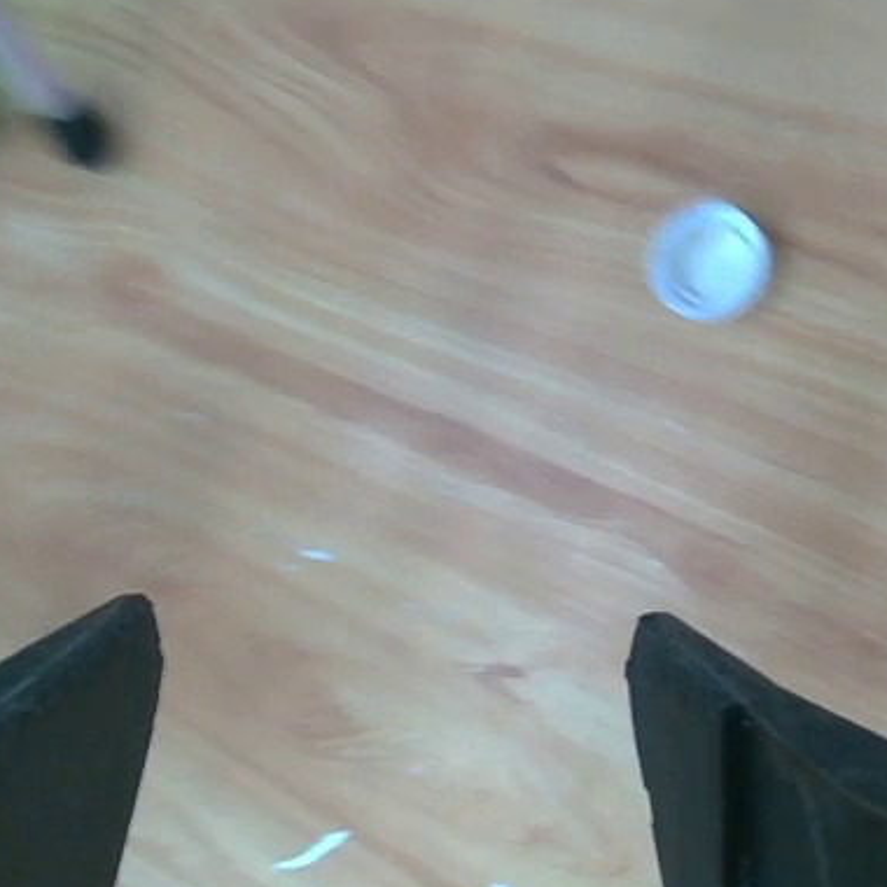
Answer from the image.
> If the image were flipped top to bottom before planning, on which side, right or left, would the light cap at (708, 260) appear?
right
> If only the left half of the picture were kept, would the light cap at (708, 260) be cropped out?
yes
